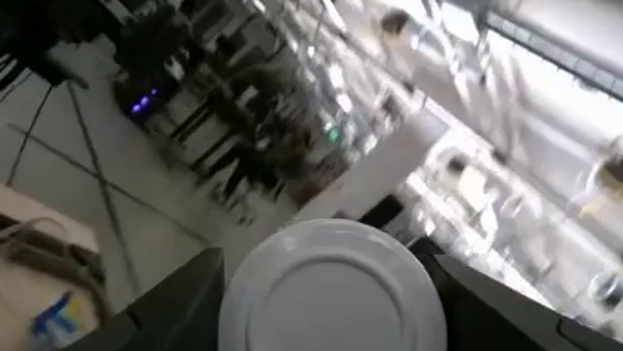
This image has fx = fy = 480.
how far the white cap from gripper fingers
Roughly is fine. Tell me briefly. About 2 centimetres.
